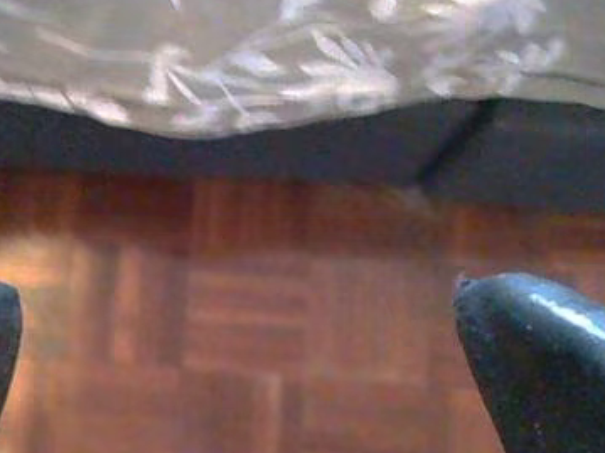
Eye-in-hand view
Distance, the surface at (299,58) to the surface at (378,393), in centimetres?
I'd say 38.3 centimetres.
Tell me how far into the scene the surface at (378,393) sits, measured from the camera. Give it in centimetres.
Maybe 69.9 centimetres.
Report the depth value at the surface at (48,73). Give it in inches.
That's 17.9 inches.
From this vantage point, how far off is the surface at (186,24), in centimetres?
Somewhere near 41.8 centimetres.
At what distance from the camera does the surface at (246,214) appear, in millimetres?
Roughly 716 millimetres from the viewpoint.
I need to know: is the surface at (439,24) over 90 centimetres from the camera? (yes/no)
no
